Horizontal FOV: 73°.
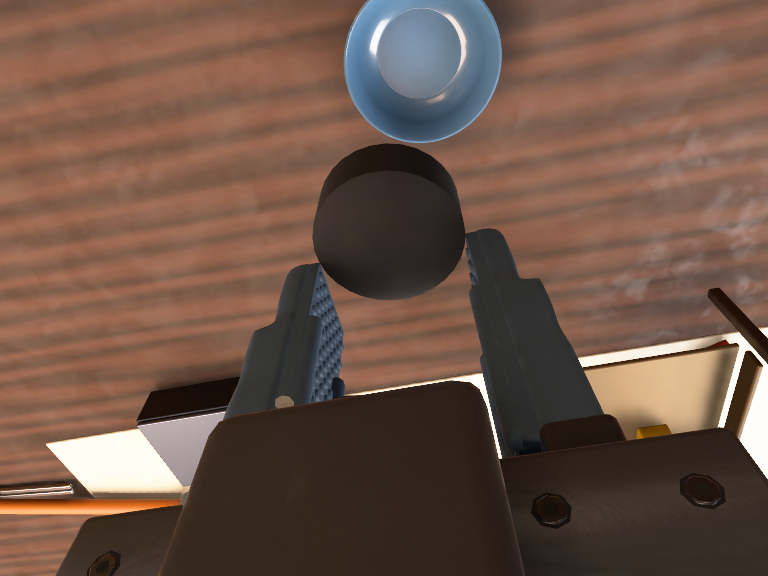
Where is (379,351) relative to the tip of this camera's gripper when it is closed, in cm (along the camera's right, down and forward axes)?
(-1.0, 7.2, 42.0)

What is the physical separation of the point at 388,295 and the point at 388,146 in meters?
0.043

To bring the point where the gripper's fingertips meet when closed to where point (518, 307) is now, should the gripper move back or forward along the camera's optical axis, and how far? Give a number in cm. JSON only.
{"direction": "back", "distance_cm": 4.6}

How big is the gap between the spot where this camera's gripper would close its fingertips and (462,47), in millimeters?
303

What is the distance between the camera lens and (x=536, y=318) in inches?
4.29

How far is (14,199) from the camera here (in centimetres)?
47.3

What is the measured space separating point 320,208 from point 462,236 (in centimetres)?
4.1

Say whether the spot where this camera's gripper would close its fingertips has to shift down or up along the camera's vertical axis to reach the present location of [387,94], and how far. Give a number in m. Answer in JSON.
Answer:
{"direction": "up", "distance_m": 0.154}

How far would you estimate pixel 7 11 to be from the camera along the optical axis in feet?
1.267

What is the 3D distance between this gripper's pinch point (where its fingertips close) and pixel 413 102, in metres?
0.298

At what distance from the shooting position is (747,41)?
0.398 meters

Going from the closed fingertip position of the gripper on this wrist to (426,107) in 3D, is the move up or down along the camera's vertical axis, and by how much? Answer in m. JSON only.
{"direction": "up", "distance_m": 0.145}

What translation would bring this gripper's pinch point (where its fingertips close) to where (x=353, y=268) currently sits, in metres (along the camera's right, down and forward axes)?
(-0.014, -0.005, -0.014)

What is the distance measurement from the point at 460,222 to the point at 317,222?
0.040m

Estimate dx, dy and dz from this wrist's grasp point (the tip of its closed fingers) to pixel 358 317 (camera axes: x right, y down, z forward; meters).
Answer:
(-0.032, 0.032, 0.392)

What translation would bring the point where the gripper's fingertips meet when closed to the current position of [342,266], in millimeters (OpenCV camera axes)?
(-17, -5, -13)

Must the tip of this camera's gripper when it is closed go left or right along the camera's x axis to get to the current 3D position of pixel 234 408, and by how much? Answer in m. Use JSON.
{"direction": "left", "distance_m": 0.036}

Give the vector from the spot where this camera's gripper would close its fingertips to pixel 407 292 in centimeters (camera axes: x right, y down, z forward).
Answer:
(0.2, 0.2, -0.5)

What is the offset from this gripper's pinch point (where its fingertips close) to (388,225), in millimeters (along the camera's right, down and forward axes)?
(-4, -16, -23)

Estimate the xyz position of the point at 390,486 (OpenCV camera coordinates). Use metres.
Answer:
(0.001, 0.018, 0.046)
